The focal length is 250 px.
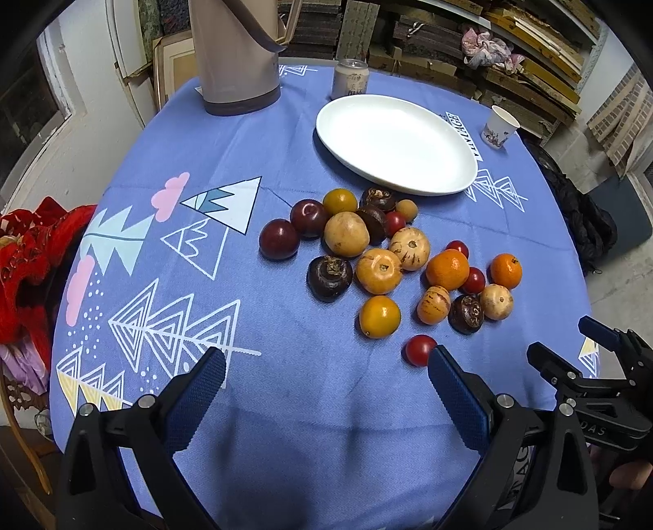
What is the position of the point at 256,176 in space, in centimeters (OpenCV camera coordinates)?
(-9.3, -13.3, 30.2)

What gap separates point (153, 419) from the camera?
57 millimetres

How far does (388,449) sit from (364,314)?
0.437 ft

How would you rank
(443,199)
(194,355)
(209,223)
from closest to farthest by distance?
(194,355) → (209,223) → (443,199)

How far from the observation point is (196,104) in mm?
377

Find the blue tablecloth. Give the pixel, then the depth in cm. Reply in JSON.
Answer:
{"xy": [310, 404], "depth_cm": 20.4}

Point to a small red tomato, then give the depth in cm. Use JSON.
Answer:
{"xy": [420, 350], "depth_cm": 20.9}

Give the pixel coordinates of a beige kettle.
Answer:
(235, 53)

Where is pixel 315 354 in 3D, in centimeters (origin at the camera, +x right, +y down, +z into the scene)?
(-1.2, 7.1, 22.3)

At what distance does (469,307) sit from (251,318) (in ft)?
0.729

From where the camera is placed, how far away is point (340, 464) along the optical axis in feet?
0.595

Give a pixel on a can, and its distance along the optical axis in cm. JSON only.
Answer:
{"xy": [351, 80], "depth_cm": 33.7}

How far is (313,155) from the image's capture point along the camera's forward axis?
32.3 cm

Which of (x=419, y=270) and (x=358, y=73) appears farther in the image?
(x=358, y=73)

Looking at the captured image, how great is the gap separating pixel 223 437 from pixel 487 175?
53.8 cm

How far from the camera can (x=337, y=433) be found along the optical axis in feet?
0.638

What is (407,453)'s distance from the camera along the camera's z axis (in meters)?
0.188

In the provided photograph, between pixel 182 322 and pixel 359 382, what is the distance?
184 mm

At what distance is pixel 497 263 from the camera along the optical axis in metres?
0.255

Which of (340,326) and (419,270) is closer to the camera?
(340,326)

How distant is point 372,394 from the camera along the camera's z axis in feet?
0.695
